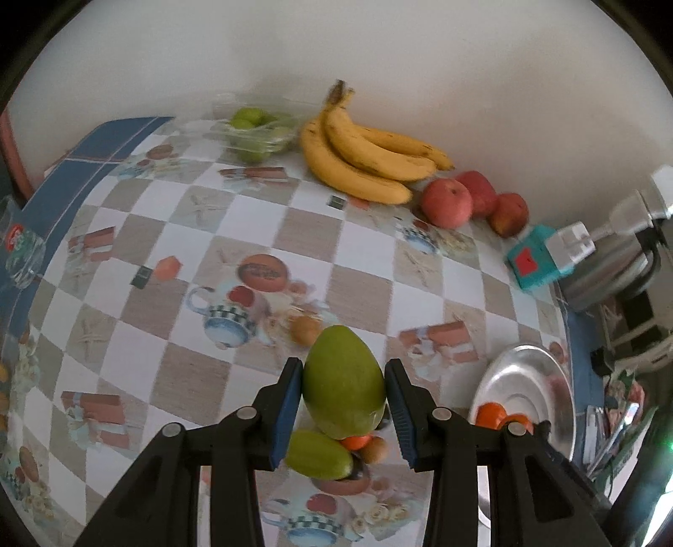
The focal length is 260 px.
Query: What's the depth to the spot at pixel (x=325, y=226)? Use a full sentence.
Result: Along the camera's viewing axis, the spot at pixel (x=325, y=226) is 27.9 cm out.
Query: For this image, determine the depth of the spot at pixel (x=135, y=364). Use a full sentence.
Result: From the lens, the spot at pixel (x=135, y=364) is about 17.2 cm away.
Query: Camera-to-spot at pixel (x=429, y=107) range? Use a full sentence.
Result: From the viewpoint of this photo, the spot at pixel (x=429, y=107) is 29.7 cm away.
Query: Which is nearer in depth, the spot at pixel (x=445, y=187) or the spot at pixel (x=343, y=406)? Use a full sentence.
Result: Of the spot at pixel (x=445, y=187) and the spot at pixel (x=343, y=406), the shallower in depth is the spot at pixel (x=343, y=406).
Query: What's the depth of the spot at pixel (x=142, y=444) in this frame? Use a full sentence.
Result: Seen from the camera, the spot at pixel (x=142, y=444) lies at a depth of 14.3 cm.
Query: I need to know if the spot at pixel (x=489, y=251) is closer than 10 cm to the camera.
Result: No.
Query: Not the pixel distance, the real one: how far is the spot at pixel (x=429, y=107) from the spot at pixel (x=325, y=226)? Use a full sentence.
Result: Measured point to point, the spot at pixel (x=429, y=107) and the spot at pixel (x=325, y=226) are 25.8 cm apart.
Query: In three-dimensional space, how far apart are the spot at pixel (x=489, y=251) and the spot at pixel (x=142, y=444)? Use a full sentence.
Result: The vector from the spot at pixel (x=489, y=251) to the spot at pixel (x=142, y=444) has a length of 48.2 cm.
